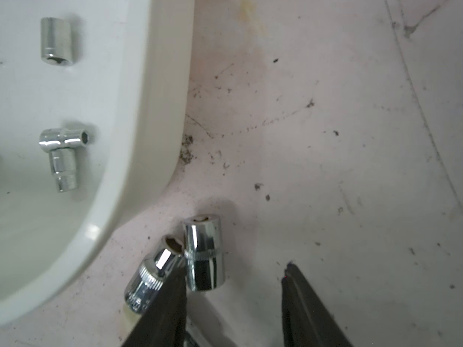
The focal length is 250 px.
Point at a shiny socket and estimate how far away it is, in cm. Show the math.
Pixel: (203, 237)
Edge pixels: (184, 254), (222, 251)
Span in pixels = sqrt((222 - 184)^2 + (254 - 251)^2) = 38 px
Actual span ≈ 1.6 cm
Distance from the camera = focal length * actual span / span in pixels = 250 * 1.6 / 38 = 10.5 cm
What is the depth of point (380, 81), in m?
0.111
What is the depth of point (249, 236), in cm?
11.5
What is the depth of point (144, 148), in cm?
6.2
